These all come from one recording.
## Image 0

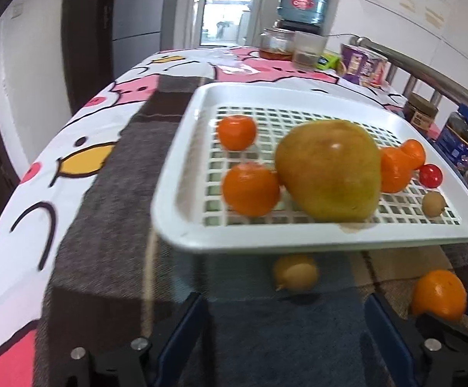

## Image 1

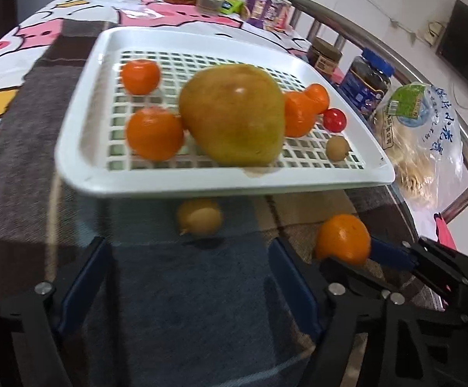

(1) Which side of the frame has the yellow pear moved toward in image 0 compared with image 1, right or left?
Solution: Right.
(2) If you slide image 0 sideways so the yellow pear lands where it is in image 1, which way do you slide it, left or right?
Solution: Left.
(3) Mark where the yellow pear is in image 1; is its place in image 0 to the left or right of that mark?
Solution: Right.
